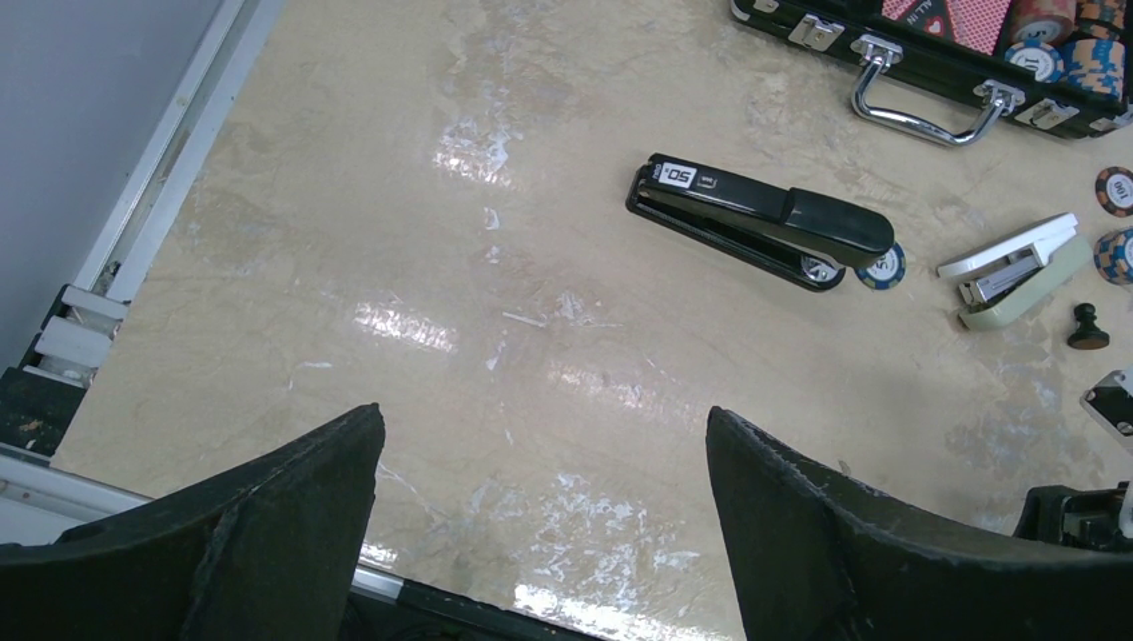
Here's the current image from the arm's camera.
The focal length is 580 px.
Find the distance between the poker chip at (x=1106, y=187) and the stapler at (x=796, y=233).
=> roughly 308 mm
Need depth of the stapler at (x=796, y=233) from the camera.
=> Roughly 319 mm.
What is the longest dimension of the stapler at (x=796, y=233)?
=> Estimated 144 mm.
